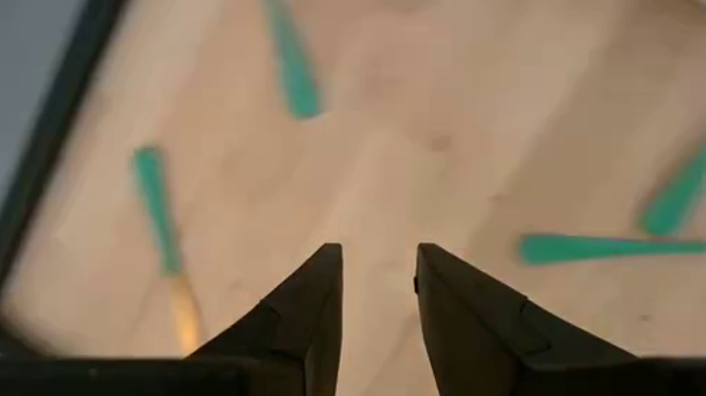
1. gripper pushed 7.1 centimeters where it points... still short of the teal handle @ (547, 249)?
Yes.
2. Is the teal handle @ (547, 249) rightward of where the gripper currently is?
Yes.
